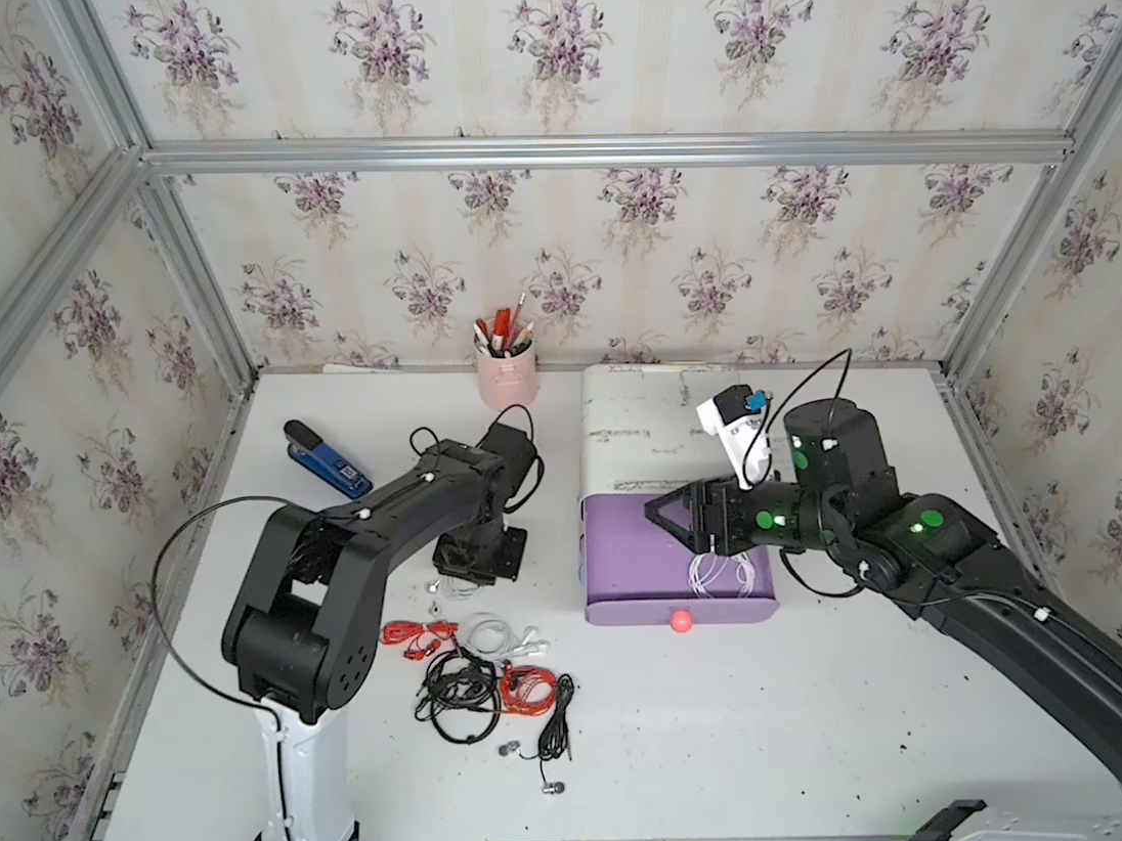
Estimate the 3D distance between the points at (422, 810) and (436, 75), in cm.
88.0
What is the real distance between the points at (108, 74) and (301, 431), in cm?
48.9
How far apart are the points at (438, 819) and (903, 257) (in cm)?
100.4
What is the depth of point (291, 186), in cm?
102.5
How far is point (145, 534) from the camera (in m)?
0.997
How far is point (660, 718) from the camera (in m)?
0.868
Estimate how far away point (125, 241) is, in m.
0.990
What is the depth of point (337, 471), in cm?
105.7
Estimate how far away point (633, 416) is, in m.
0.871
